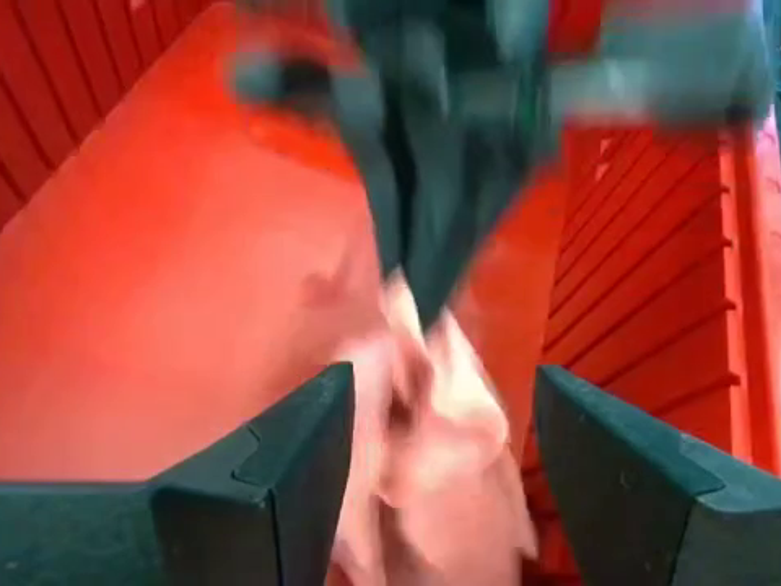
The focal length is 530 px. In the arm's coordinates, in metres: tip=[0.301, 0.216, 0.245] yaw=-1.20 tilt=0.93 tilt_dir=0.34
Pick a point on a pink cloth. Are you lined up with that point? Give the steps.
Pink cloth: pixel (433, 523)
Spot straight below the gripper: (409, 523)
Offset right in the picture ≈ 0.011 m
Offset up in the picture ≈ 0.001 m
Picture right, in the arm's axes = (cos(yaw), sin(yaw)) = (cos(-1.20), sin(-1.20)) = (0.362, -0.932)
Picture up, in the arm's axes = (-sin(yaw), cos(yaw)) = (0.932, 0.362)
Move = offset right × picture right + offset up × picture up = 0.011 × (0.362, -0.932) + 0.001 × (0.932, 0.362) = (0.005, -0.010) m
New position = tip + move = (0.301, 0.216) + (0.005, -0.010) = (0.306, 0.206) m
Distance to move = √(0.005² + (-0.010)²) = 0.011 m
Lined up (within 0.02 m)? 0.011 < 0.02, so yes
